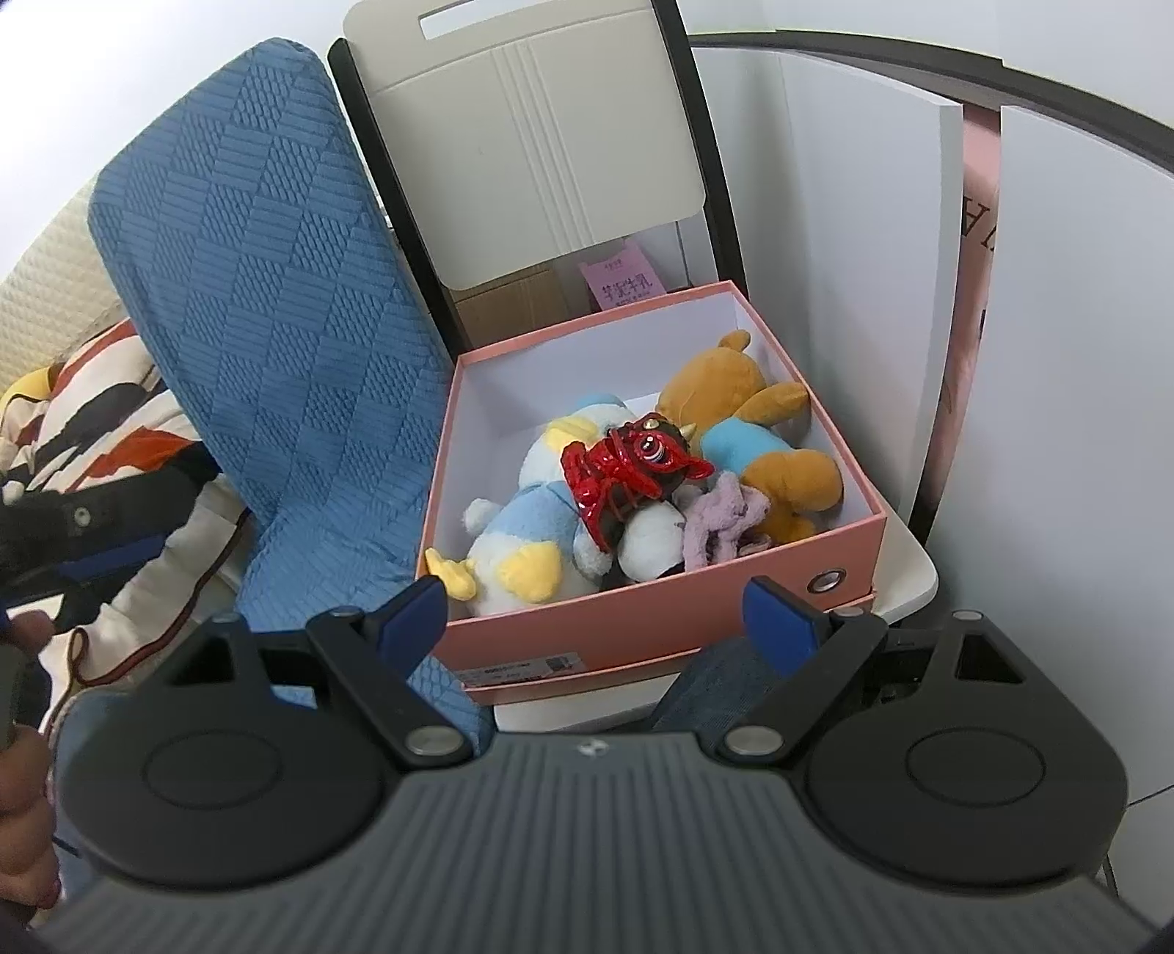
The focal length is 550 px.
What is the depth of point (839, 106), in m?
0.35
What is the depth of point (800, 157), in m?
0.50
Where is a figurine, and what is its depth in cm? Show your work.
Pixel: (624, 470)
Opposite edges: (577, 509), (677, 430)
Apparent span = √((677 − 577)² + (509 − 430)²) = 127 px
Real span ≈ 7.9 cm
Distance from the camera = focal length × real span / apparent span = 550 × 7.9 / 127 = 34.2 cm
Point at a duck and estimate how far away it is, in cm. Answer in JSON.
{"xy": [529, 528], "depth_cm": 36.3}
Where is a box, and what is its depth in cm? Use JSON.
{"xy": [661, 631], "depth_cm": 31.6}
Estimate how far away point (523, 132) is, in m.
0.45
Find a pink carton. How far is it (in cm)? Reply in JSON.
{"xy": [624, 279], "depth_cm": 118.4}
